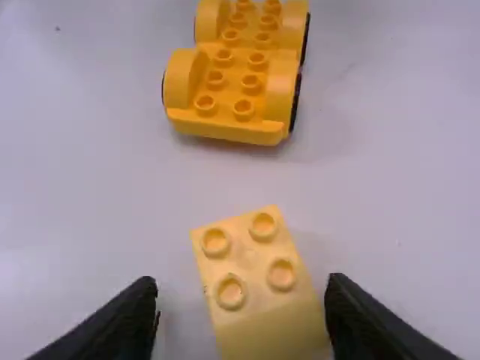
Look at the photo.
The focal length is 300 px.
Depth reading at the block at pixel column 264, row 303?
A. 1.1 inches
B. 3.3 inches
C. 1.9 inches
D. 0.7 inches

B

